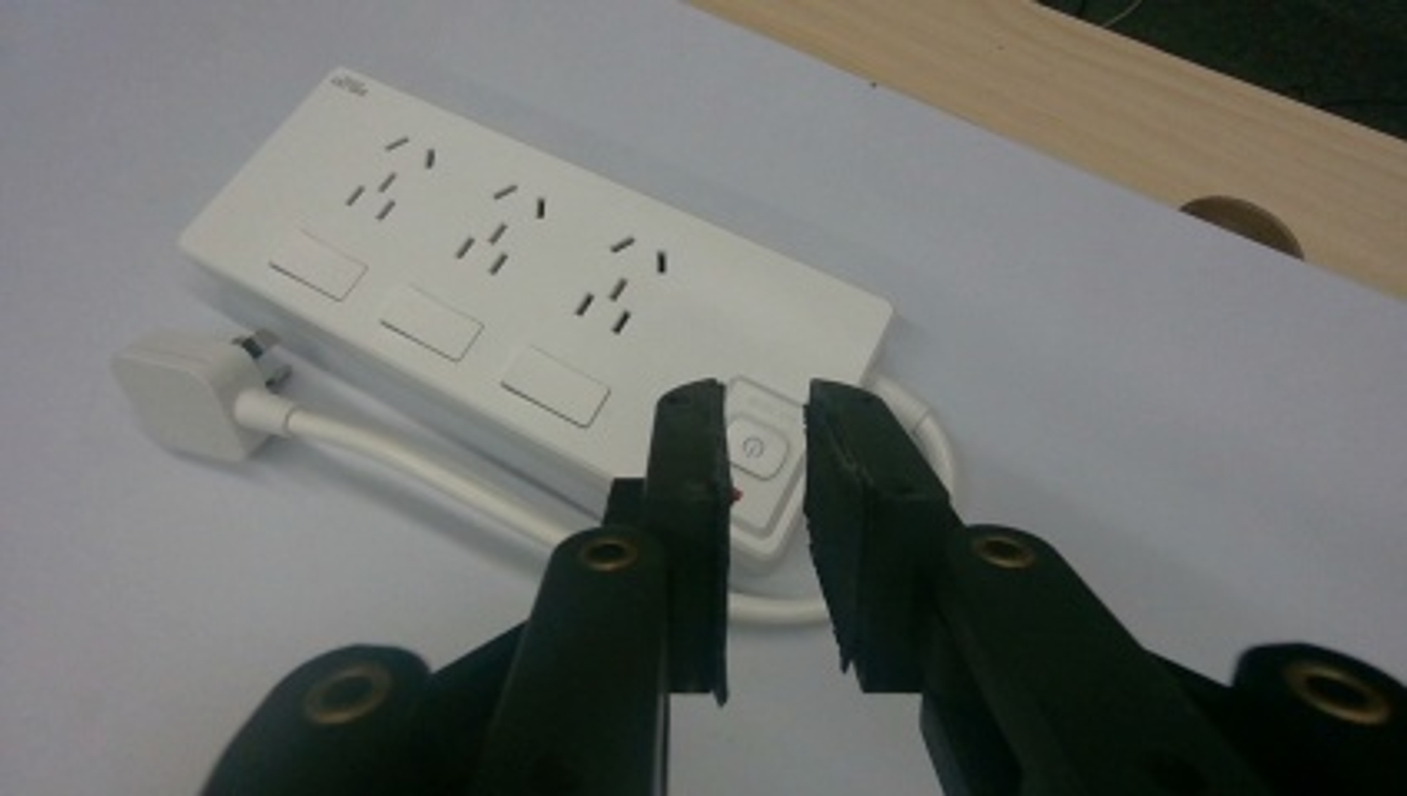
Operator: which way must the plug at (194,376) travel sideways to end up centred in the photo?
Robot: right
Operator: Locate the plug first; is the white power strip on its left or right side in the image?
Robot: right
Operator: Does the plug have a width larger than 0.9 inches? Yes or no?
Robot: yes
